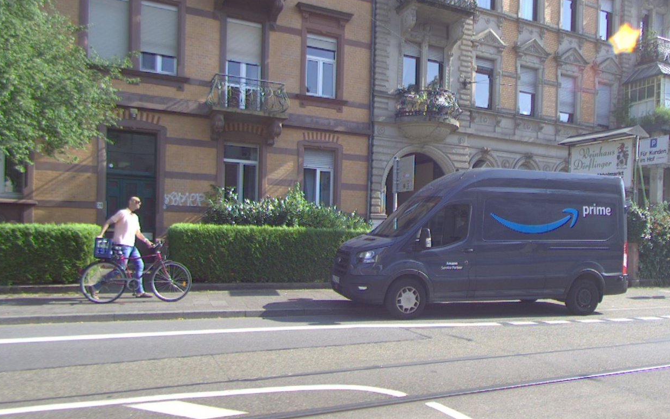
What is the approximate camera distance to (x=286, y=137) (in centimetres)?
1756

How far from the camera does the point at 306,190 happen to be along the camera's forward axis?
18.4 metres

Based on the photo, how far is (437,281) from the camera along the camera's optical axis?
29.7 feet

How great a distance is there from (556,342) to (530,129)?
1603 cm

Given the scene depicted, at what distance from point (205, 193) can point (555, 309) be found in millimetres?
10625

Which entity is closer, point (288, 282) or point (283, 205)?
point (288, 282)

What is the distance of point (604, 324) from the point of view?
8.30 m

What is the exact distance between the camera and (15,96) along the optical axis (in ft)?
32.4

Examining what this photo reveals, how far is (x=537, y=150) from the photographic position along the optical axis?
21.4 meters

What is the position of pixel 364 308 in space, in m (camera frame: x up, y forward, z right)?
(-1.74, 9.67, 0.54)

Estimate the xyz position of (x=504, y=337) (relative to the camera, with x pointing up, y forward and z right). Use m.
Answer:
(-1.73, 7.21, 2.39)

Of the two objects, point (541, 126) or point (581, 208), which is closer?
point (581, 208)

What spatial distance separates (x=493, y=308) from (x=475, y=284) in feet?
3.83

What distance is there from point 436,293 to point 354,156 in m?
9.88

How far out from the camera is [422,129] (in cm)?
1850

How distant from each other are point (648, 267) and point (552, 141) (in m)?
7.62

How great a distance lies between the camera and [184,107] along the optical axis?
16.3 m

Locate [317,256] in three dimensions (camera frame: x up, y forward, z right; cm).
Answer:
(-101, 1191, -38)

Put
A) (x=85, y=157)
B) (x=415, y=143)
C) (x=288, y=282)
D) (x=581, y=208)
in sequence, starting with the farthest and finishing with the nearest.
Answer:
(x=415, y=143) → (x=85, y=157) → (x=288, y=282) → (x=581, y=208)

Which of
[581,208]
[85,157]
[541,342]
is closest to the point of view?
[541,342]

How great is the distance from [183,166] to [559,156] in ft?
49.4

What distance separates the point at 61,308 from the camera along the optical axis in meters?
8.62
